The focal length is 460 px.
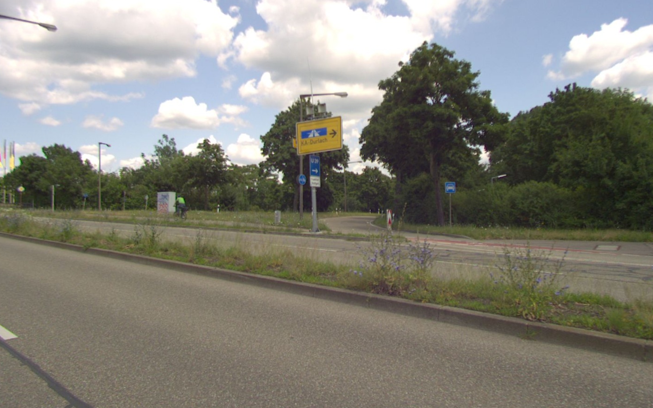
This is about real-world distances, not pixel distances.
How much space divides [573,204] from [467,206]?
7.12 meters

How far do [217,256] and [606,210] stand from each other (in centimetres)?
2153

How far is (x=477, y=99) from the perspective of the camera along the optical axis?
26823mm

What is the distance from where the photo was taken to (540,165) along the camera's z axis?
138ft

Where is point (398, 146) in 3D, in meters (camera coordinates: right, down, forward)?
(5.37, -4.20, 34.35)

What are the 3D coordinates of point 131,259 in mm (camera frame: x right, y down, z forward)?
(-4336, 1188, 10462)

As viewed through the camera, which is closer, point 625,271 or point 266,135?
point 625,271

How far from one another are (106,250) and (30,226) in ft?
31.0

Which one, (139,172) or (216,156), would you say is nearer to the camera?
(216,156)

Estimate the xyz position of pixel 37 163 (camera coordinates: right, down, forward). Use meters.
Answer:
(-43.64, -5.96, 70.88)

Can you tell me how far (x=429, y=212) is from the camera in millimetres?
33791

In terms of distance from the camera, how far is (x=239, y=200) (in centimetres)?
7723

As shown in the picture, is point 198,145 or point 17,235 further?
point 198,145

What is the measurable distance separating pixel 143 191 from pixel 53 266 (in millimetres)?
59071

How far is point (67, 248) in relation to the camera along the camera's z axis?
1311 centimetres

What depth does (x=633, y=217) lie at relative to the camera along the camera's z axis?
21.9 meters

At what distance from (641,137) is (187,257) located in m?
22.4

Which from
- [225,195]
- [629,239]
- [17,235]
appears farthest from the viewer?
[225,195]

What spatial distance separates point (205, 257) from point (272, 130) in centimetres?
4787

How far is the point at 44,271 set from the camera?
9.50 m

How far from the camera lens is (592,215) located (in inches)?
953

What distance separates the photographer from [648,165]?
21407 millimetres

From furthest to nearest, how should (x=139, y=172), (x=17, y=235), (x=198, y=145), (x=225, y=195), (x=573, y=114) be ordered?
1. (x=139, y=172)
2. (x=225, y=195)
3. (x=198, y=145)
4. (x=573, y=114)
5. (x=17, y=235)
